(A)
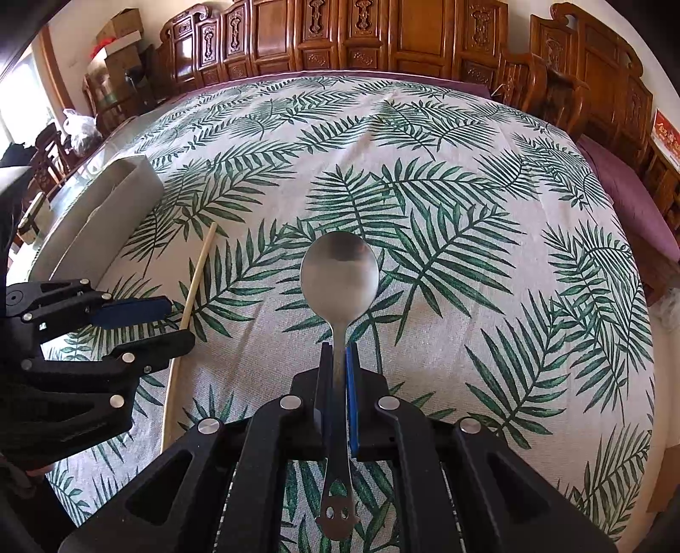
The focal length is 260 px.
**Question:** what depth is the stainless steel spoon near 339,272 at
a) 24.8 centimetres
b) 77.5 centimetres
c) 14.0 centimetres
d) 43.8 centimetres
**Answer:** c)

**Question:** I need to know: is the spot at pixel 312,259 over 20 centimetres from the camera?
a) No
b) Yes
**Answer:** a)

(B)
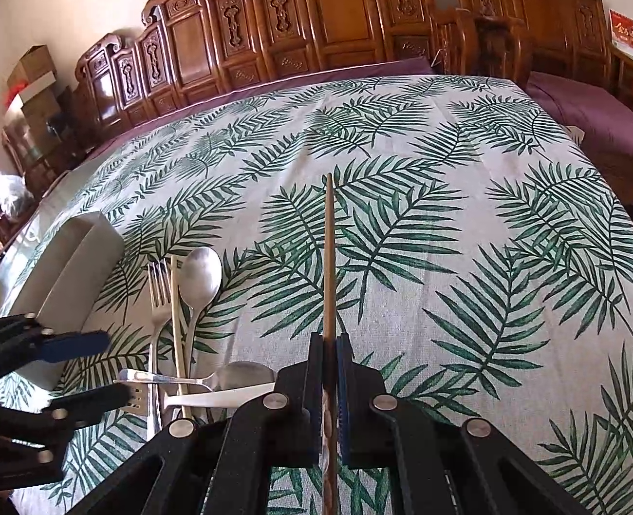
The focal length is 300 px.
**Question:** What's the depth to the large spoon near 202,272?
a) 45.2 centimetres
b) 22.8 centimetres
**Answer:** b)

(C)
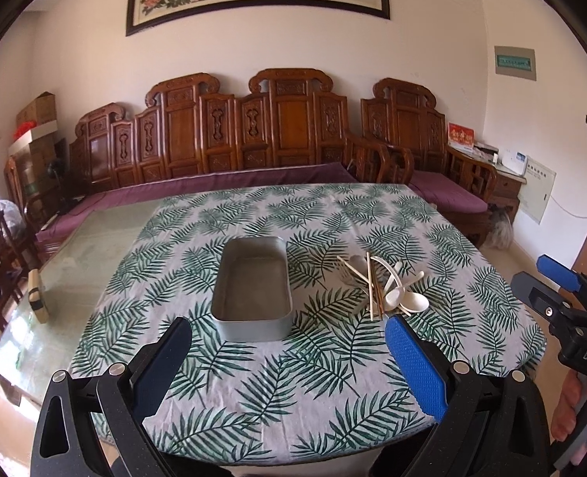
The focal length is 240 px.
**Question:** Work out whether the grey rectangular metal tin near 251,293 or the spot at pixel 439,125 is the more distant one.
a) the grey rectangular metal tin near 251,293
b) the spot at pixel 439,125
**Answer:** b)

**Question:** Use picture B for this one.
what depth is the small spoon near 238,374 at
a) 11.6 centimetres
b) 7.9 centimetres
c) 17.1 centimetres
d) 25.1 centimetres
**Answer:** c)

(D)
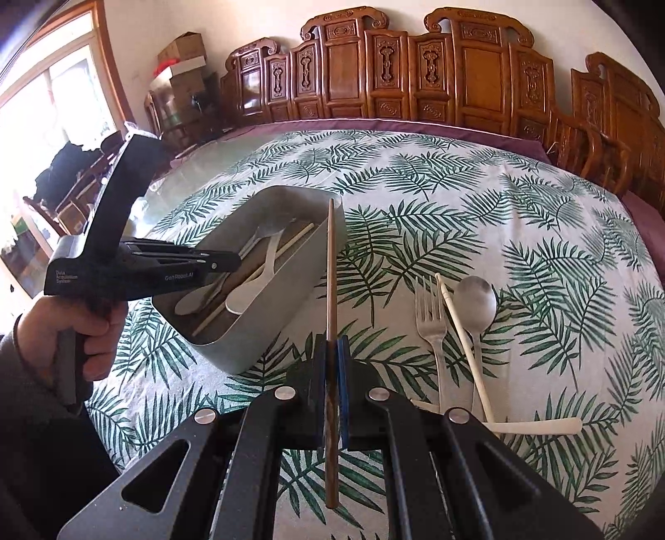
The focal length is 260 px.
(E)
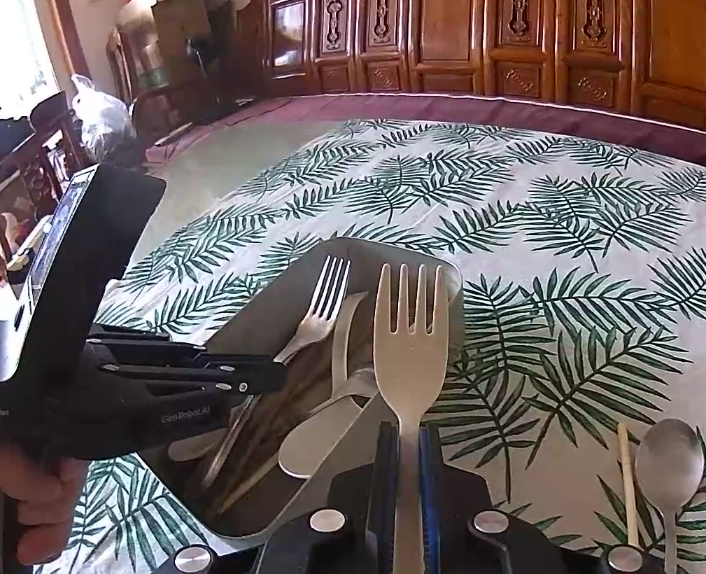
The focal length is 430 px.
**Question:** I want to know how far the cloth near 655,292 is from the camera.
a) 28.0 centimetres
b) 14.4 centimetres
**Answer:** a)

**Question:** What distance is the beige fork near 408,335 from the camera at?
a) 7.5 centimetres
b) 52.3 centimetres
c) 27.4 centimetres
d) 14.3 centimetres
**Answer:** d)

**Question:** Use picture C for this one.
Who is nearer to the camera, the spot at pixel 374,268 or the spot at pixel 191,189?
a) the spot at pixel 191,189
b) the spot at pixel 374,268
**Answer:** b)

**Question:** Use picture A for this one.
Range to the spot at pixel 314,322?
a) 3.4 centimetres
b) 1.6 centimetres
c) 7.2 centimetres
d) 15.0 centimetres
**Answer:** d)

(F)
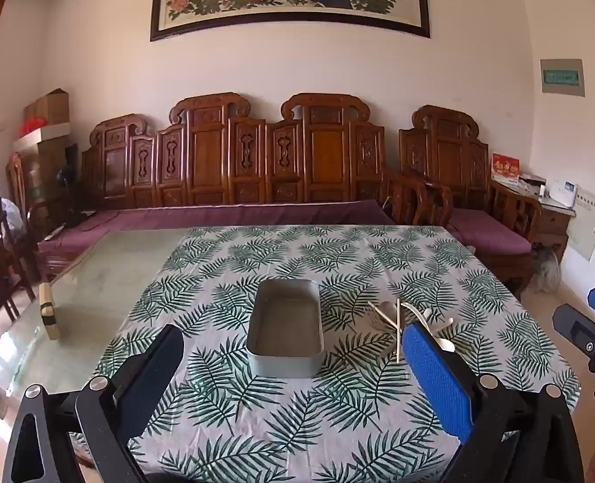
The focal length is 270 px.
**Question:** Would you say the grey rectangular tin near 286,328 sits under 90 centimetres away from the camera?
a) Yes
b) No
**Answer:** a)

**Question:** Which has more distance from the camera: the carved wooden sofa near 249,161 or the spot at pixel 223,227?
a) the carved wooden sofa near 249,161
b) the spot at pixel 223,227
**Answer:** a)

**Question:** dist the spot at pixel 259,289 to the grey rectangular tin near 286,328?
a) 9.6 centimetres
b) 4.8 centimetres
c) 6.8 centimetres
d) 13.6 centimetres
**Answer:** a)

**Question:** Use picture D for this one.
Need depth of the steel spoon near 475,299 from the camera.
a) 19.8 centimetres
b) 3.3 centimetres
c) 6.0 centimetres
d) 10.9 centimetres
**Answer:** a)

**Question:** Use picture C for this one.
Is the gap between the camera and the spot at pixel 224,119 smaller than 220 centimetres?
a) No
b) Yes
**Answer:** b)

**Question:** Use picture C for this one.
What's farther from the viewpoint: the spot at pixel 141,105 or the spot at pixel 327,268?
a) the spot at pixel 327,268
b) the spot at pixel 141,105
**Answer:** b)

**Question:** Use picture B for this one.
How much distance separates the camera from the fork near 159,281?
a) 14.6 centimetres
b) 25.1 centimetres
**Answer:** b)

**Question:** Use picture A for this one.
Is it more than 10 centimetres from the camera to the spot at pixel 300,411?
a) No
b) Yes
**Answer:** a)

